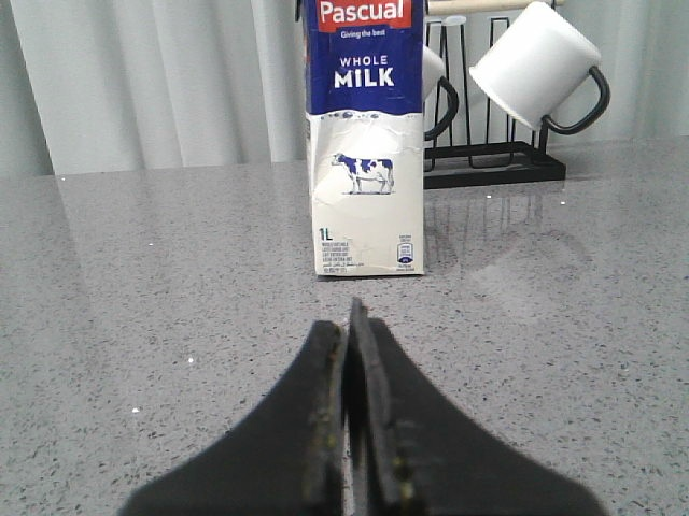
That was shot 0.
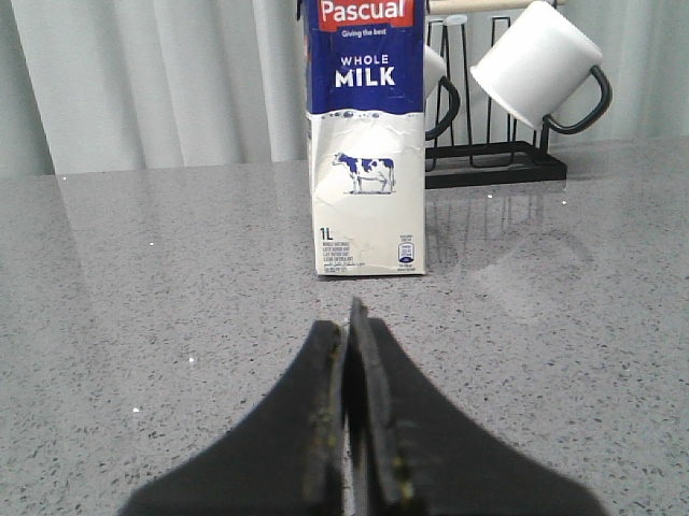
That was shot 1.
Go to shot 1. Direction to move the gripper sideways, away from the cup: left.
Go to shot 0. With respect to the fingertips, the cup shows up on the right side of the frame.
